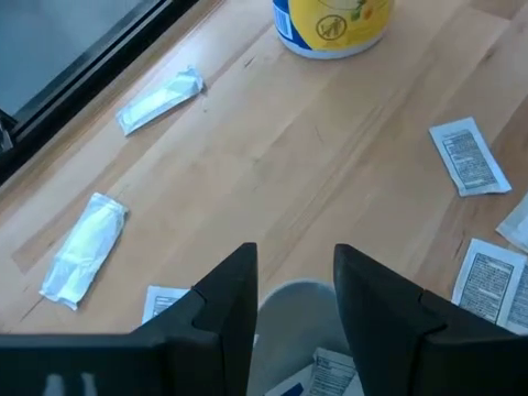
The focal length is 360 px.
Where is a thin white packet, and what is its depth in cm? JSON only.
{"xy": [85, 249], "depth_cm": 28.3}
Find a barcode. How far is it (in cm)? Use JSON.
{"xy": [283, 25], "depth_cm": 30.6}
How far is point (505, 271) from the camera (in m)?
0.222
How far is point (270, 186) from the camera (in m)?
0.278
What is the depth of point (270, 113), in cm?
30.6
